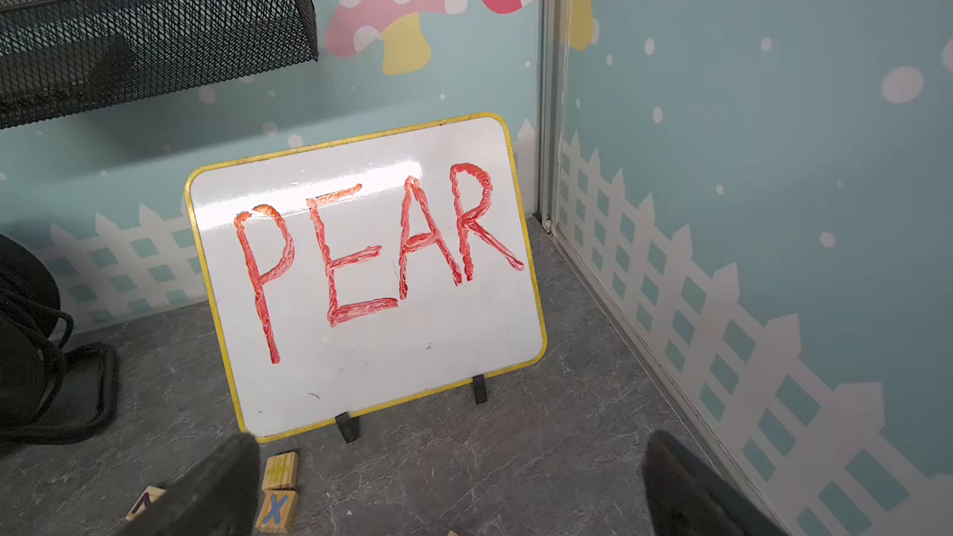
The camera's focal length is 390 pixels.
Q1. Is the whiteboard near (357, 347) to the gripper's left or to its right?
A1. Left

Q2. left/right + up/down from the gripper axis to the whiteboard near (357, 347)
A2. 108 mm left, 208 mm down

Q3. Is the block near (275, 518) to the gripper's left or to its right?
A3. Left

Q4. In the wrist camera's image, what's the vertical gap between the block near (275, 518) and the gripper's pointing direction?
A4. 308 mm down

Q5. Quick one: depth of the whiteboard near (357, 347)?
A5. Roughly 440 mm

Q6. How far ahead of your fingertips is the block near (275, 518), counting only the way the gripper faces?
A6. Roughly 165 mm

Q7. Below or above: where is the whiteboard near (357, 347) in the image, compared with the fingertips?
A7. Above

